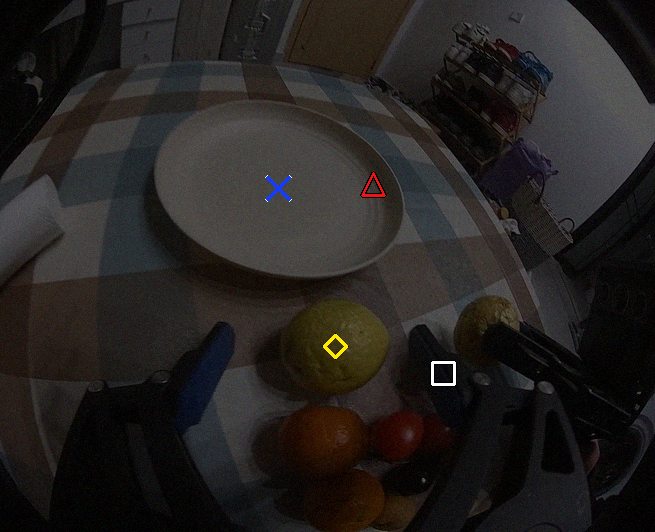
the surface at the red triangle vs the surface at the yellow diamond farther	the surface at the red triangle
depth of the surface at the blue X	0.225m
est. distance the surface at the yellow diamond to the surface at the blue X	0.158m
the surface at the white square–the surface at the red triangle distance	0.222m
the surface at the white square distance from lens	0.079m
